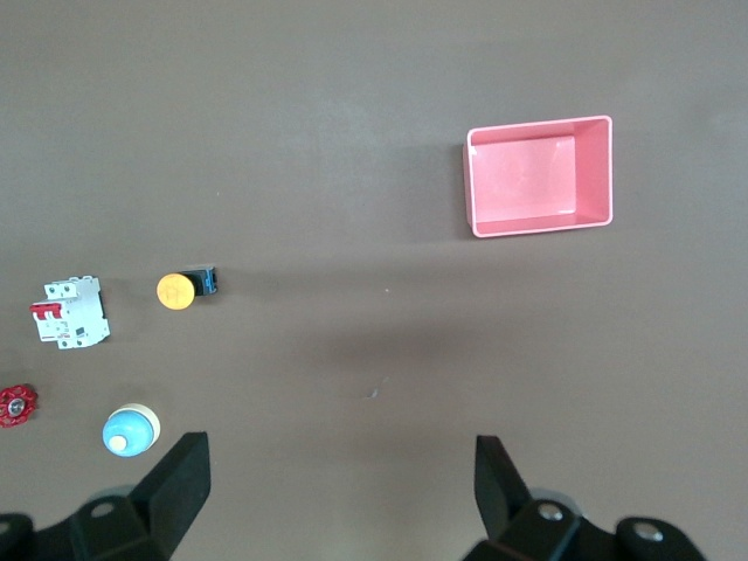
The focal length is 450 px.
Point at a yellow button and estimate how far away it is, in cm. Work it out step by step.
Pixel: (175, 289)
Edge pixels: (157, 291), (194, 291)
Size in pixels = 194 - 157 = 37 px
Actual size ~ 3.9 cm
Depth = focal length * actual size / size in pixels = 450 * 3.9 / 37 = 47.4 cm
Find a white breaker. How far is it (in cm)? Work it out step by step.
Pixel: (68, 318)
Edge pixels: (61, 280), (76, 348)
Size in pixels = sqrt((76 - 61)**2 + (348 - 280)**2) = 70 px
Actual size ~ 8.0 cm
Depth = focal length * actual size / size in pixels = 450 * 8.0 / 70 = 51.4 cm
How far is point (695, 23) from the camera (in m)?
0.493
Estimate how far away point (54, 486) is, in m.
0.610
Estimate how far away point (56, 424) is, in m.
0.592
